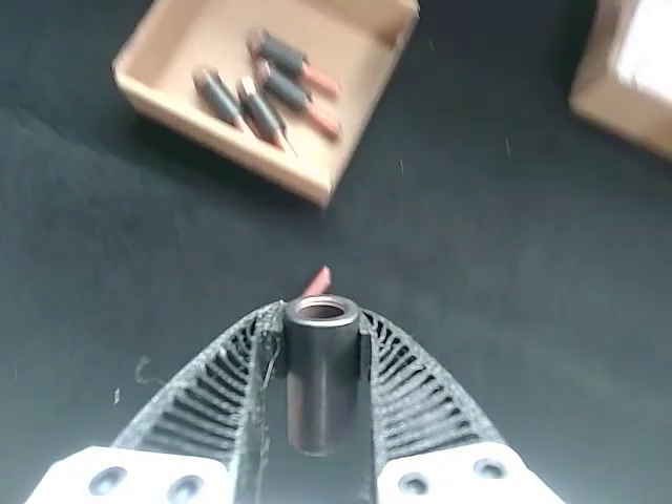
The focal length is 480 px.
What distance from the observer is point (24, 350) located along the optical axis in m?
0.315

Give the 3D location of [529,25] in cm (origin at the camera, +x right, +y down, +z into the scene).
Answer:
(16.7, -18.4, 40.2)

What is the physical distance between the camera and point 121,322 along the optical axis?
1.061ft

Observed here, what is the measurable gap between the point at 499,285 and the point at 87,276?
291mm

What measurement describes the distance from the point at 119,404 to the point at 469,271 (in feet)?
0.846

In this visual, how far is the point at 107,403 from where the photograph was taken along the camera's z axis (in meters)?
0.312

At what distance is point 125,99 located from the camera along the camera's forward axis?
36.0 centimetres

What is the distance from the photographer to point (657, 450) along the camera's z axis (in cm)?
33.3

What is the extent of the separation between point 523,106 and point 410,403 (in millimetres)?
352

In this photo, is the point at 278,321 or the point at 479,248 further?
the point at 479,248

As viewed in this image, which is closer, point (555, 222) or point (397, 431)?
point (397, 431)

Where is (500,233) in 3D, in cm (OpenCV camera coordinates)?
(12.7, -0.9, 36.0)

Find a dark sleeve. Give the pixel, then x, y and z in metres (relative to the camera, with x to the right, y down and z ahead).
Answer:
(317, 379), at (-0.003, 0.034, 0.121)

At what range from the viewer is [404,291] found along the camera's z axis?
13.53 inches

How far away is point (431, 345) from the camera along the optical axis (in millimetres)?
337

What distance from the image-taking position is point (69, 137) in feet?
1.153

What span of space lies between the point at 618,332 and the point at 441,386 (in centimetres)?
31.5

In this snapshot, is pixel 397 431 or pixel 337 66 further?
pixel 337 66
